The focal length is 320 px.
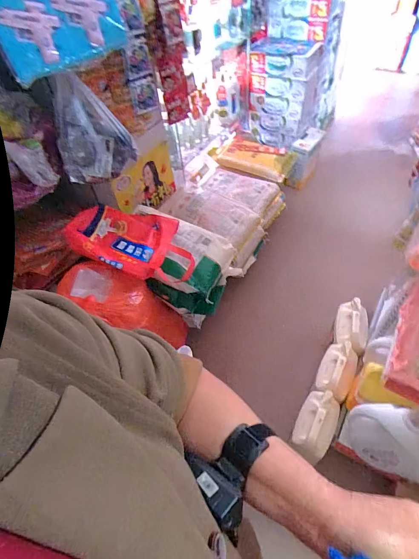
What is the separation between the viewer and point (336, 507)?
27.5 centimetres

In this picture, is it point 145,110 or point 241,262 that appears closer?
point 145,110

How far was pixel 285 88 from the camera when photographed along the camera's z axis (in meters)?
1.747

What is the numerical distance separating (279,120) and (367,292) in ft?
4.177

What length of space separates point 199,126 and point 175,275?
3.152ft

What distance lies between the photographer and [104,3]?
2.826 ft

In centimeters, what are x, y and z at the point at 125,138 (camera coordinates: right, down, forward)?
(-27.8, -46.9, 107.7)

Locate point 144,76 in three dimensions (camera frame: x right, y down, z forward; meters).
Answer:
(-0.211, -0.662, 1.062)

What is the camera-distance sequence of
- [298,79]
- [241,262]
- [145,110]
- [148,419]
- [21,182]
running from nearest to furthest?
[148,419], [21,182], [145,110], [241,262], [298,79]

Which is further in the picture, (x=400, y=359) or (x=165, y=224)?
(x=165, y=224)

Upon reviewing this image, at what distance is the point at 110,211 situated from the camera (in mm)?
1164

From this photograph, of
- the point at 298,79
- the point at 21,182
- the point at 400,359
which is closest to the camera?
the point at 400,359

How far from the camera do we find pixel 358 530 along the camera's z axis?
0.260 m

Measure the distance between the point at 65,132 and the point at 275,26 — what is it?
4.472 feet

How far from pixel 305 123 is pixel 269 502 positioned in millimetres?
2025

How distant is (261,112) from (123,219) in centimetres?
119.0

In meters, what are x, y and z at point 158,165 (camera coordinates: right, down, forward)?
(-0.232, -0.516, 1.466)

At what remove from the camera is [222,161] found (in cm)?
178.3

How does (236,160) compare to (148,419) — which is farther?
(236,160)

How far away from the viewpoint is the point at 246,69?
1.733 m

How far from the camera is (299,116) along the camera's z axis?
6.015 ft

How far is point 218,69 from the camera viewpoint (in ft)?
5.319

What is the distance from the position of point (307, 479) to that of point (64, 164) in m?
1.095
